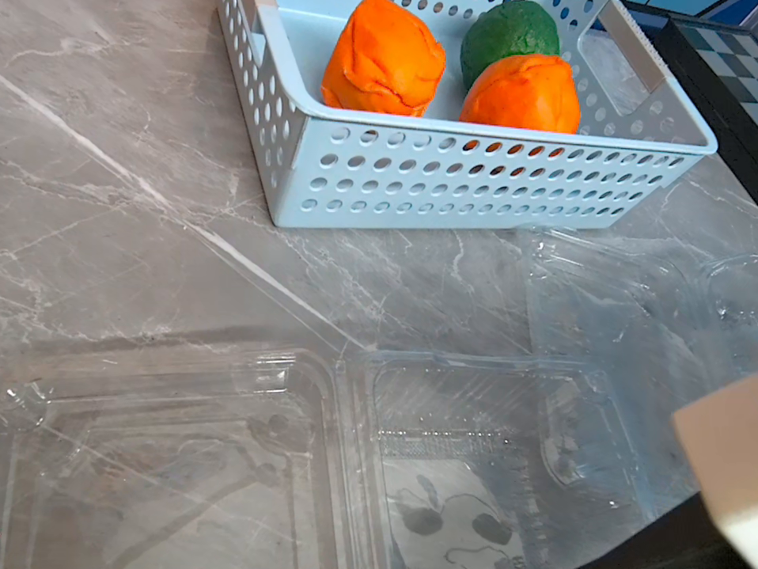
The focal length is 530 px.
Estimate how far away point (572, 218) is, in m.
0.37
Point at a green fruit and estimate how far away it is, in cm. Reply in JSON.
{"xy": [516, 26], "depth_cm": 37.5}
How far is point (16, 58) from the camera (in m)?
0.29
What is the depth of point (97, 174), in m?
0.27
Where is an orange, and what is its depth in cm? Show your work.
Pixel: (384, 69)
Edge pixels: (337, 43), (436, 87)
Size in the image = sqrt((436 - 337)^2 + (87 - 43)^2) = 108 px
Physical size ≈ 6.6 cm
Distance = focal length * physical size / size in the image = 530 * 6.6 / 108 = 32.4 cm
